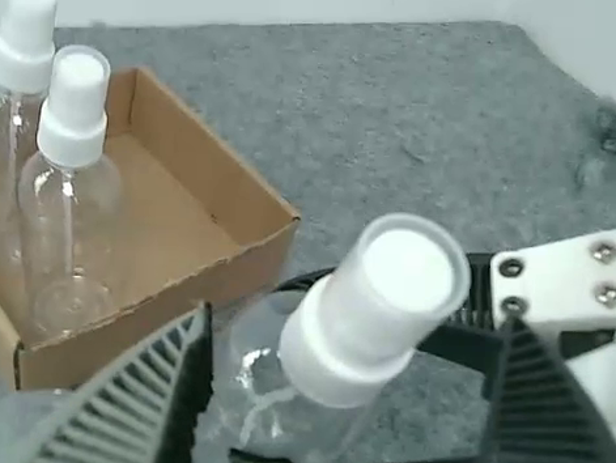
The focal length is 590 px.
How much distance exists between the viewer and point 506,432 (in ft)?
0.267

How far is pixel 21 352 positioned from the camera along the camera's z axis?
0.851ft

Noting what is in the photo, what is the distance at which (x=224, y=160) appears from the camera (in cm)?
40.0

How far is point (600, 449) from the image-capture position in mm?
77

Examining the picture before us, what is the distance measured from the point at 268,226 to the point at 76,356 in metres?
0.152

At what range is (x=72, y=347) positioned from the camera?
0.280 m

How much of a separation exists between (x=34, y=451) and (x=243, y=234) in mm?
330

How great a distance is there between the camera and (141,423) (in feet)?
0.302

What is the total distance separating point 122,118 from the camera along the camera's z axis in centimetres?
45.6

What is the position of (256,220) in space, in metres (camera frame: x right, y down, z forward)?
(-0.035, -0.008, 0.398)

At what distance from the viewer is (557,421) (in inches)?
3.27

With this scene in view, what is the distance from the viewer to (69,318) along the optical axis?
1.038ft

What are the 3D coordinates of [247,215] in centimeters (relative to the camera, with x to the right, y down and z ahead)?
(-4.1, -1.1, 40.3)

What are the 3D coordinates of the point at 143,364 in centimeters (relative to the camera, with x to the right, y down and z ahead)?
(-3.0, 2.4, 10.8)
